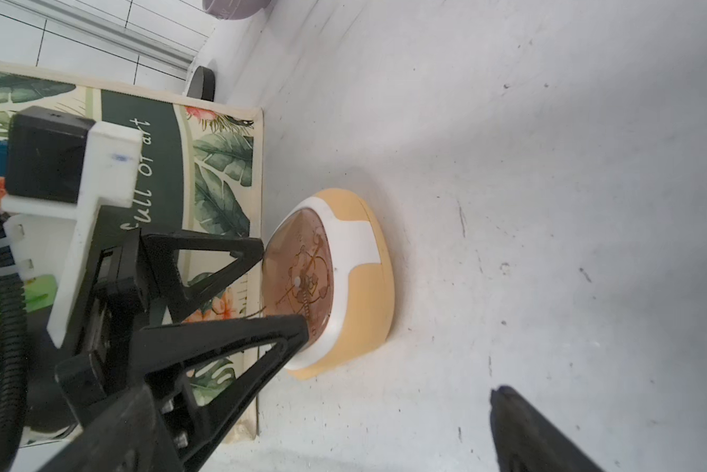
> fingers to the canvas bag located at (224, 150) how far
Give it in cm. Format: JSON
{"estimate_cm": 29.1}
